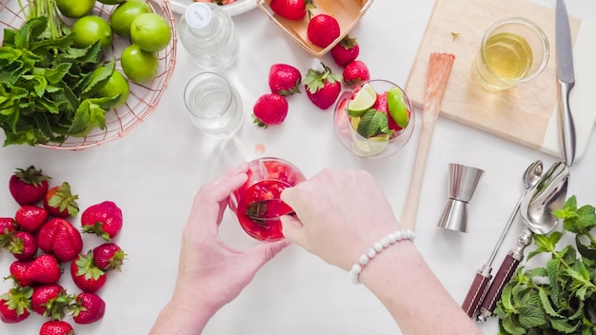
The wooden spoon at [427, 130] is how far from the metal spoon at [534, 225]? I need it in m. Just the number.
0.169
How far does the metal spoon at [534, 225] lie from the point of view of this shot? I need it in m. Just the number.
1.069
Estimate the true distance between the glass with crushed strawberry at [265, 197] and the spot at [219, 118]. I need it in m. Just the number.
0.129
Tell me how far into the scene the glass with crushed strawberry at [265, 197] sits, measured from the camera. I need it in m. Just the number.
0.983
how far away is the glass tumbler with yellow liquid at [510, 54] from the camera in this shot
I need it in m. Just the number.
1.082
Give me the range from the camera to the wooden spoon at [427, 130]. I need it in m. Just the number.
1.071
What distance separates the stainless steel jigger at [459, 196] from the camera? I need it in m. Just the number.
1.067
